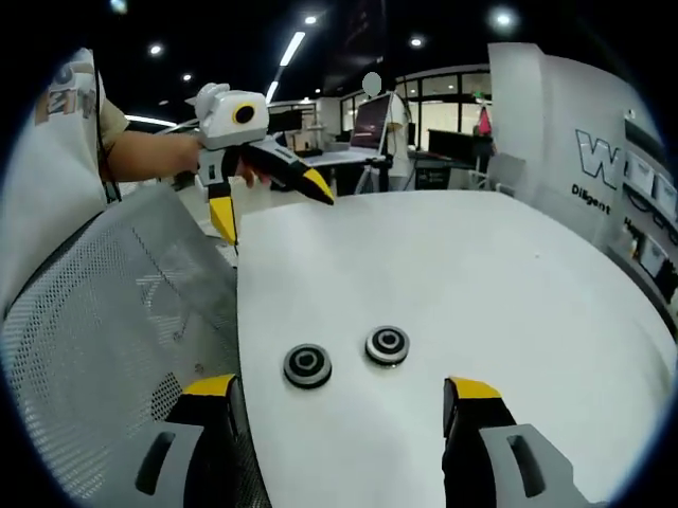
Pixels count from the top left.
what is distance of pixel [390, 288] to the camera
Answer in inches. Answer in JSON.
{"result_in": 11.4}
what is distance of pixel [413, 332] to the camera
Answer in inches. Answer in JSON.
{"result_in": 9.0}
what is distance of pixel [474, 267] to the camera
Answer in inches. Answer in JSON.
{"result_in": 12.9}
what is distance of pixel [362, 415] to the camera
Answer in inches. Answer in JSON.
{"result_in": 6.2}
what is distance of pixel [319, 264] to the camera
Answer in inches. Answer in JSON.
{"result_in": 13.4}
